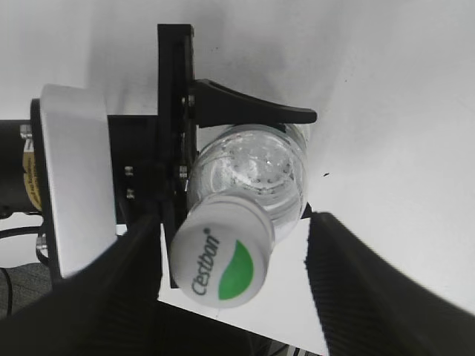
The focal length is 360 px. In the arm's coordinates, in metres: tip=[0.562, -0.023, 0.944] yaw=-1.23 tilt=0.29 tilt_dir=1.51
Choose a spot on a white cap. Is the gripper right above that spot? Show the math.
White cap: at (221, 245)
Where the gripper would land: (235, 240)
Gap right in the picture ≈ -0.002 m
Gap up in the picture ≈ 0.004 m
Picture right, in the arm's axes = (cos(yaw), sin(yaw)) = (cos(-1.23), sin(-1.23)) = (0.334, -0.942)
Picture up, in the arm's axes = (-sin(yaw), cos(yaw)) = (0.942, 0.334)
Move = gap right · picture right + gap up · picture up = -0.002 · (0.334, -0.942) + 0.004 · (0.942, 0.334) = (0.003, 0.003) m
Target = tip + move = (0.562, -0.023) + (0.003, 0.003) = (0.565, -0.020) m
Length of the move = √(0.003² + 0.003²) = 0.004 m
Lined up (within 0.02 m)? 0.004 < 0.02, so yes
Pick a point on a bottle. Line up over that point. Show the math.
Bottle: at (248, 182)
Where the gripper would land: (235, 240)
Gap right in the picture ≈ -0.005 m (as if seen from straight overhead; perspective puts the point's pixel right of the landing spot)
Gap up in the picture ≈ 0.005 m
Picture right, in the arm's axes = (cos(yaw), sin(yaw)) = (cos(-1.23), sin(-1.23)) = (0.334, -0.942)
Picture up, in the arm's axes = (-sin(yaw), cos(yaw)) = (0.942, 0.334)
Move = gap right · picture right + gap up · picture up = -0.005 · (0.334, -0.942) + 0.005 · (0.942, 0.334) = (0.003, 0.006) m
Target = tip + move = (0.562, -0.023) + (0.003, 0.006) = (0.565, -0.017) m
Length of the move = √(0.003² + 0.006²) = 0.007 m
Already lined up (within 0.02 m)? 0.007 < 0.02, so yes
